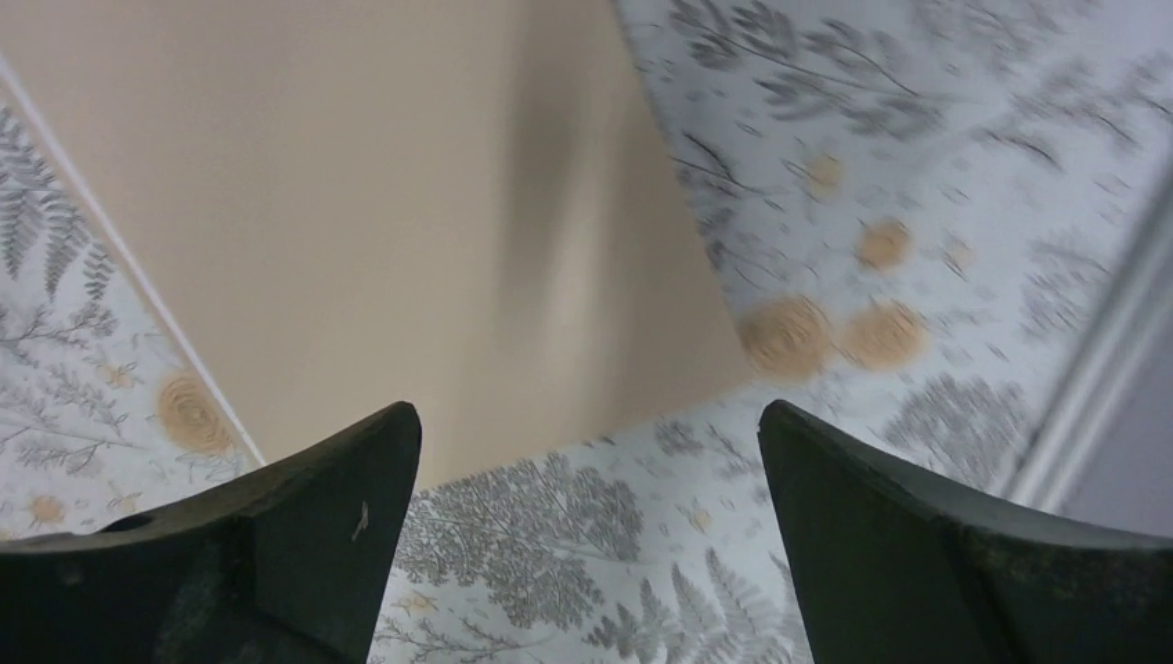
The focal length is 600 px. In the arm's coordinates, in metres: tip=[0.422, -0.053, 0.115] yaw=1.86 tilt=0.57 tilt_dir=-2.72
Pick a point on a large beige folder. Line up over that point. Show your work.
Large beige folder: at (376, 169)
Spot straight below the gripper: (614, 301)
Offset right in the picture ≈ -0.097 m
Offset up in the picture ≈ 0.055 m
Picture right, in the arm's axes = (cos(yaw), sin(yaw)) = (cos(1.86), sin(1.86)) = (-0.285, 0.958)
Picture up, in the arm's axes = (-sin(yaw), cos(yaw)) = (-0.958, -0.285)
Move = offset right * picture right + offset up * picture up = -0.097 * (-0.285, 0.958) + 0.055 * (-0.958, -0.285) = (-0.025, -0.109) m
Target = tip + move = (0.422, -0.053) + (-0.025, -0.109) = (0.397, -0.162) m
Length of the move = sqrt((-0.025)^2 + (-0.109)^2) = 0.112 m
Already lined up (within 0.02 m)? 0.112 >= 0.02, so no
